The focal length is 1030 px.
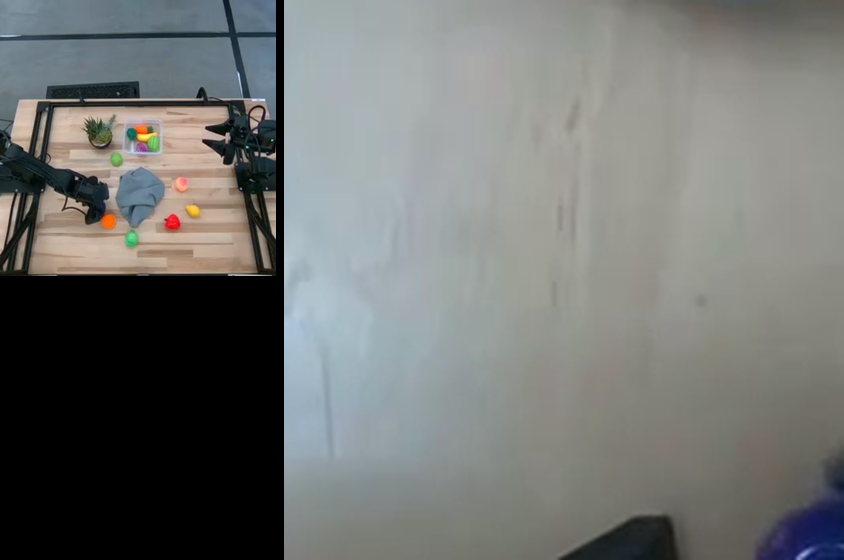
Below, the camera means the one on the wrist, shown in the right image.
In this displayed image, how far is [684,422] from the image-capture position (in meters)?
0.110

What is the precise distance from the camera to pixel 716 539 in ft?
0.357

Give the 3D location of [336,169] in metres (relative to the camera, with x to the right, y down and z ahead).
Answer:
(-0.021, -0.011, 0.114)

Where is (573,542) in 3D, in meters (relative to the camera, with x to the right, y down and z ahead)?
(0.001, 0.028, 0.110)

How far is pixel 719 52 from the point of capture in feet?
0.372

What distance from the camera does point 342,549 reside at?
11.1 cm

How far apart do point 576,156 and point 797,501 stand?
0.143ft

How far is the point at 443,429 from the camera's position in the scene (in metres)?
0.111

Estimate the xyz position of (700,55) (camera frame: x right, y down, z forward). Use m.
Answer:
(0.015, -0.024, 0.114)

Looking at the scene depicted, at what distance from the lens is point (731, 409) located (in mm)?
110

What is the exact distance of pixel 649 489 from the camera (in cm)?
11.0

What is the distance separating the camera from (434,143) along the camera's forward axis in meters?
0.114

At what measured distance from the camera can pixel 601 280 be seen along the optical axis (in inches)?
4.40

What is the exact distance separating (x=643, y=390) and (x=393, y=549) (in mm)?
30

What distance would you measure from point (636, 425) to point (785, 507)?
18 millimetres

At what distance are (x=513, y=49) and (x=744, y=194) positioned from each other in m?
0.028

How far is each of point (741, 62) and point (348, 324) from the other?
0.049 metres
